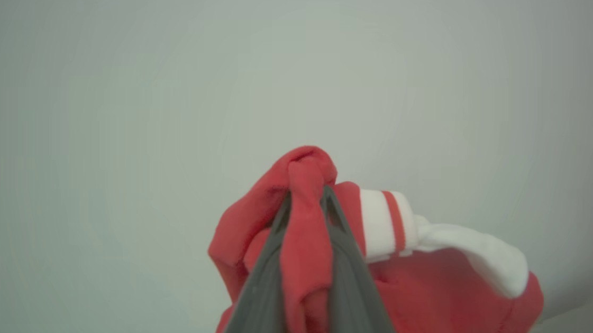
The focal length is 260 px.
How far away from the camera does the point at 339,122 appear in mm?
388

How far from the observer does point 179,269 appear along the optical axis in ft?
1.25

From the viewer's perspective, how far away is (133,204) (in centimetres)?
36.3

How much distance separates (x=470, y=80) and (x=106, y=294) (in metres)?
0.66

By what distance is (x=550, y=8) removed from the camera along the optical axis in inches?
16.32

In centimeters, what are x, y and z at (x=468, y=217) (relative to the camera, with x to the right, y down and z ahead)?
(31.3, 9.2, 43.7)

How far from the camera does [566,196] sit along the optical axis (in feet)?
1.52

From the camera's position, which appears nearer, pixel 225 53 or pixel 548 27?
pixel 225 53

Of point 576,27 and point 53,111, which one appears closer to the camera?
point 53,111

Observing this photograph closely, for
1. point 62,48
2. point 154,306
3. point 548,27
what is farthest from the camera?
point 548,27

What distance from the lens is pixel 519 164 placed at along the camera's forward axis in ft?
1.44

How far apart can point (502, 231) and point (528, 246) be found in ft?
0.27

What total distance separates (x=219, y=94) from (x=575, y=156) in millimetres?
665

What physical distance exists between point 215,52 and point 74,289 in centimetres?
40.3

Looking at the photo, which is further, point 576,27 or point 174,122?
point 576,27

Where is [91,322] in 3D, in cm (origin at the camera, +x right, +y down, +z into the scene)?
(-31.8, 24.1, 37.2)

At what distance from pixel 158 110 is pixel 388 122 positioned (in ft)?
1.09

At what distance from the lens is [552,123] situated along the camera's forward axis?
17.29 inches

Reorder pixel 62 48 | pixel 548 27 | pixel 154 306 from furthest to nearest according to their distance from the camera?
pixel 548 27, pixel 154 306, pixel 62 48

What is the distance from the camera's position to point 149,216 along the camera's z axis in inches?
14.46

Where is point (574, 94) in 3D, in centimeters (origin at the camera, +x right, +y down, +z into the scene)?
(51.6, -13.6, 43.9)

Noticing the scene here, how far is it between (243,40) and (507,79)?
43.2cm

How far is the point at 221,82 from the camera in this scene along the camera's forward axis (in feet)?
1.19
